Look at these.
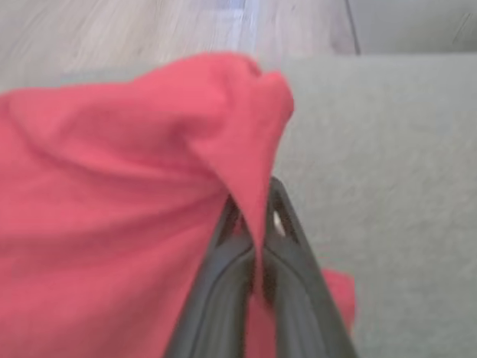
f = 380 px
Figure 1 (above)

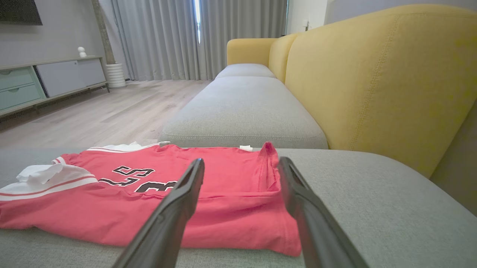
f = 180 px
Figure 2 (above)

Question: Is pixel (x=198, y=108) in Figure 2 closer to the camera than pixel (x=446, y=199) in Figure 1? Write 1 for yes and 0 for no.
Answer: 0

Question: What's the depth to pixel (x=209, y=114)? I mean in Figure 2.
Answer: 63.8 cm

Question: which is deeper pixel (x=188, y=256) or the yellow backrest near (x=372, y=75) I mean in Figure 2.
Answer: the yellow backrest near (x=372, y=75)

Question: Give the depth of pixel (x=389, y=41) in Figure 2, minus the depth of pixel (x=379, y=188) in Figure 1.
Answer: 20.9 cm

